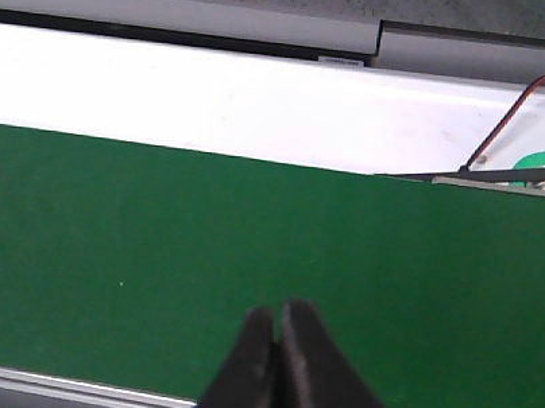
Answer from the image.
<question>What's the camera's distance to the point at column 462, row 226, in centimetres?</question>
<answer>About 35.6 centimetres</answer>
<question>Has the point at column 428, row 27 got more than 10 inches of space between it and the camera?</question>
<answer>Yes</answer>
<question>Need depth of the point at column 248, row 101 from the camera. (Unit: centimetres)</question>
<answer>About 52.0 centimetres</answer>
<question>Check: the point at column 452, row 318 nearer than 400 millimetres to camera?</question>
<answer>Yes</answer>
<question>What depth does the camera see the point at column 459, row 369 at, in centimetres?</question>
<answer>About 30.4 centimetres</answer>
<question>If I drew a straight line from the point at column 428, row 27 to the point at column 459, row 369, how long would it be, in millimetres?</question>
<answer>About 310 millimetres</answer>
